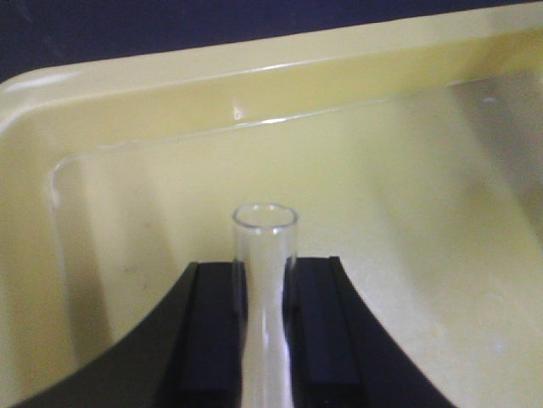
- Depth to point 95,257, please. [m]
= 0.177
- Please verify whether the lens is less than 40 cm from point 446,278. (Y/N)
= Y
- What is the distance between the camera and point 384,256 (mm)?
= 192
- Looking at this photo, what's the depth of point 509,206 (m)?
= 0.207
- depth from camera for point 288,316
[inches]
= 3.8
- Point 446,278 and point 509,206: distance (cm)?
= 5.1
